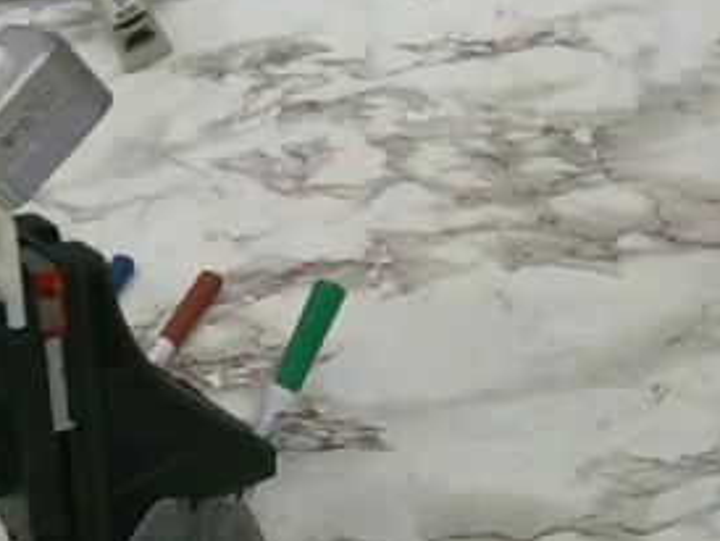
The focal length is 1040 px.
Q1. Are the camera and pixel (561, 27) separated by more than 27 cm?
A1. Yes.

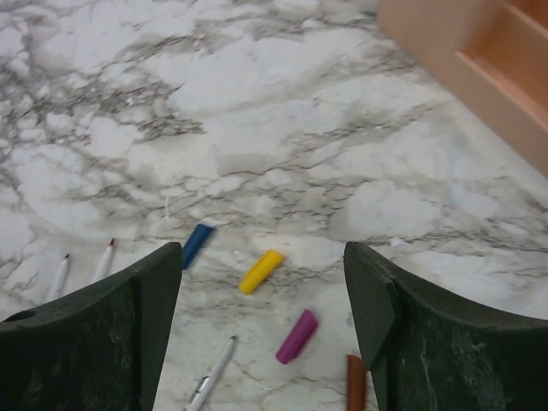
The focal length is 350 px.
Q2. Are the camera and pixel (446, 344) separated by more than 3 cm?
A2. Yes.

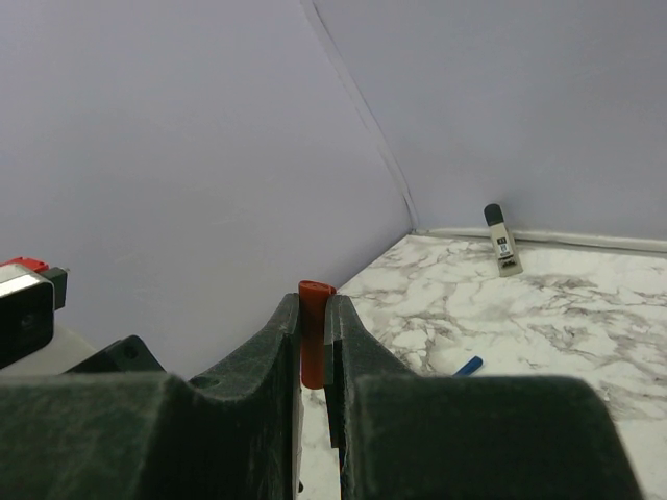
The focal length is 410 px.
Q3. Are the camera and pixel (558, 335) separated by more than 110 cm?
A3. No.

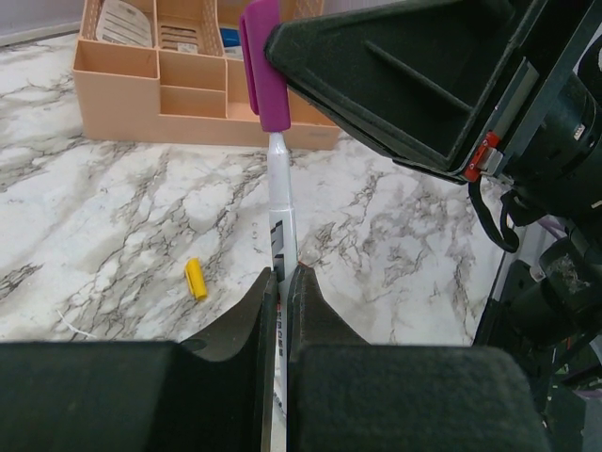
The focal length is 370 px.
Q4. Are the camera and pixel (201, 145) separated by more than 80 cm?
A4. No.

